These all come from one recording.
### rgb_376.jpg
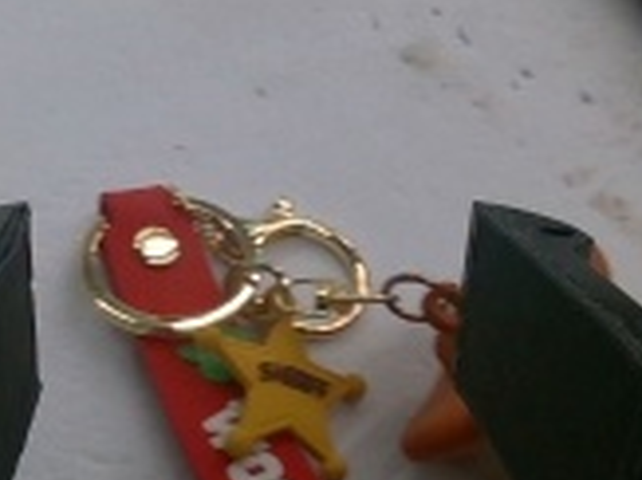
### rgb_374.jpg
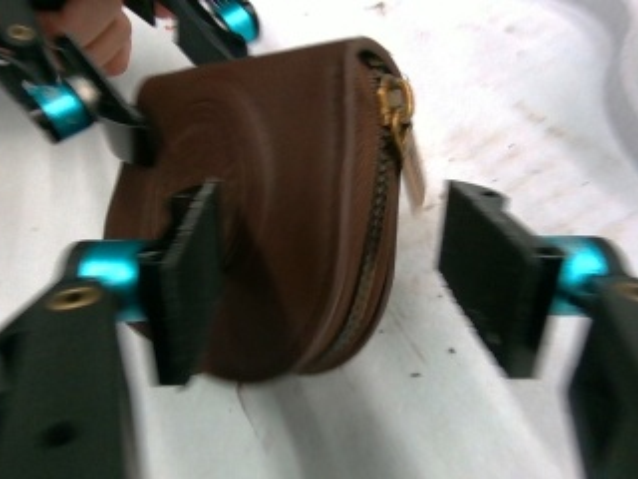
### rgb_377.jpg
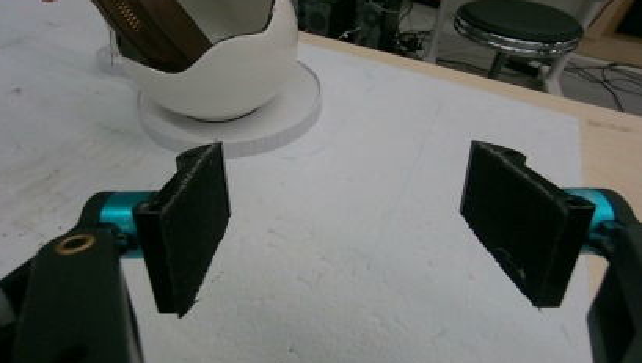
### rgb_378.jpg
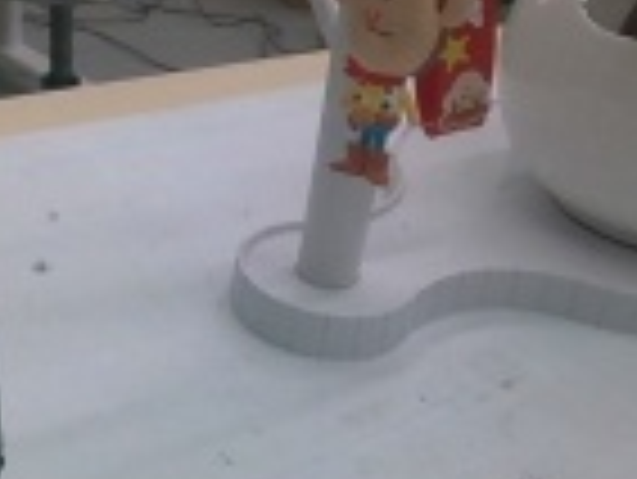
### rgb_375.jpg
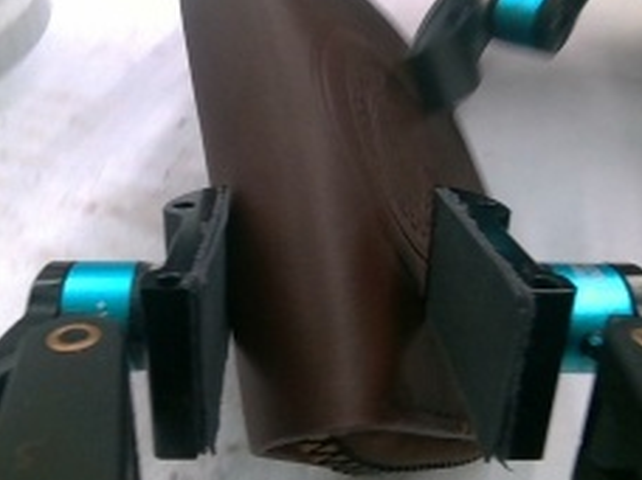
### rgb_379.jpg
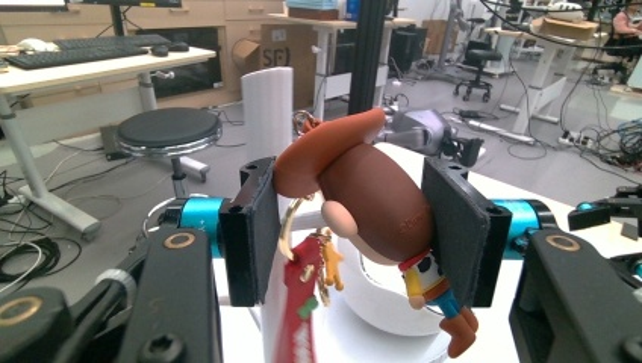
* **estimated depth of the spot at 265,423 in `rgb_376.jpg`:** 13 cm.
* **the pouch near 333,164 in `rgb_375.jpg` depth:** 10 cm.
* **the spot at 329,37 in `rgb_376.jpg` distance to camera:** 20 cm.
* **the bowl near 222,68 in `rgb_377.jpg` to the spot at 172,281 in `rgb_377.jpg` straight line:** 18 cm.
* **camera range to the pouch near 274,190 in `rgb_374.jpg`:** 12 cm.
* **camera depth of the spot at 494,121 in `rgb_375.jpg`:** 24 cm.
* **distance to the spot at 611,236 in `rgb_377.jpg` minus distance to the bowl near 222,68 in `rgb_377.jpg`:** -14 cm.
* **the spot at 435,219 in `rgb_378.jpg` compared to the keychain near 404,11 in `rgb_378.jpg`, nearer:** The keychain near 404,11 in `rgb_378.jpg`.
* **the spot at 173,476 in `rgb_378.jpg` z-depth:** 24 cm.
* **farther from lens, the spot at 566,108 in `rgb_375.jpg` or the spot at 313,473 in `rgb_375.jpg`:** The spot at 566,108 in `rgb_375.jpg`.
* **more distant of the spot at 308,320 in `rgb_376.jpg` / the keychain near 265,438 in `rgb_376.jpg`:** The spot at 308,320 in `rgb_376.jpg`.
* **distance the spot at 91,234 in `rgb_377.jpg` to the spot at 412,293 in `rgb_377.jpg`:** 17 cm.
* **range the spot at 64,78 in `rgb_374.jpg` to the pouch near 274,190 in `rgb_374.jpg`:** 7 cm.
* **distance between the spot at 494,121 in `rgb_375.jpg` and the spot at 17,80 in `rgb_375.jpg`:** 18 cm.
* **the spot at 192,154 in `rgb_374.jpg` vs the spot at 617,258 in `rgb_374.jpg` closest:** The spot at 617,258 in `rgb_374.jpg`.
